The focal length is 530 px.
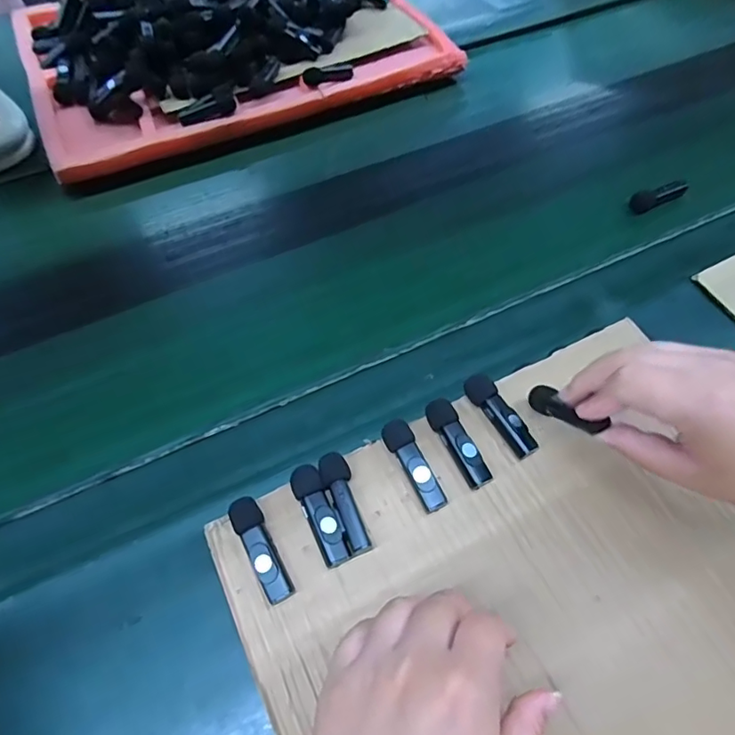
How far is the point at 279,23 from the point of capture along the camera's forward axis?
0.620 metres

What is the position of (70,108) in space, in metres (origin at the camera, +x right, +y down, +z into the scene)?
(-0.336, -0.293, 0.596)

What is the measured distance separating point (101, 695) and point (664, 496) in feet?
1.200

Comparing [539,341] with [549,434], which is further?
[539,341]

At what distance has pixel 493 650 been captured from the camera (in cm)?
22.2

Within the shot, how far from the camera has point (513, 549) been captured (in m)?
0.327

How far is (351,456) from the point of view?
360 millimetres

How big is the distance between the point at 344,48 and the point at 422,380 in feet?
1.612

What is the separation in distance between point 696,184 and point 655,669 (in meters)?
0.624

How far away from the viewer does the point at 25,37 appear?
25.51 inches

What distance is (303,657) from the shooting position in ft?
0.976

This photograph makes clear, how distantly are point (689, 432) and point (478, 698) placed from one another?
0.520ft

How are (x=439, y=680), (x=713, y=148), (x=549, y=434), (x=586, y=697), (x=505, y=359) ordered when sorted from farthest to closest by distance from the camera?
(x=713, y=148) → (x=505, y=359) → (x=549, y=434) → (x=586, y=697) → (x=439, y=680)

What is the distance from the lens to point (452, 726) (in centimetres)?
19.4

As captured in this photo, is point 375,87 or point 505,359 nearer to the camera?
point 505,359

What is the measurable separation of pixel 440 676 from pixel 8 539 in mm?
315

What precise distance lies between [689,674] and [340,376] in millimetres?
293

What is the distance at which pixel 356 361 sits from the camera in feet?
1.456

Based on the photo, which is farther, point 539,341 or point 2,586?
point 539,341

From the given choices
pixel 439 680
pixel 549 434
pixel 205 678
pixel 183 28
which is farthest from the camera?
pixel 183 28

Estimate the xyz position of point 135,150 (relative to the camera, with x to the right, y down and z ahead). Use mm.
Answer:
(-243, -227, 552)

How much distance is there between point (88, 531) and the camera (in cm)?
35.9

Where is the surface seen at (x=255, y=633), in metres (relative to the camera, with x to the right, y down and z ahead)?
(-0.064, 0.153, 0.304)
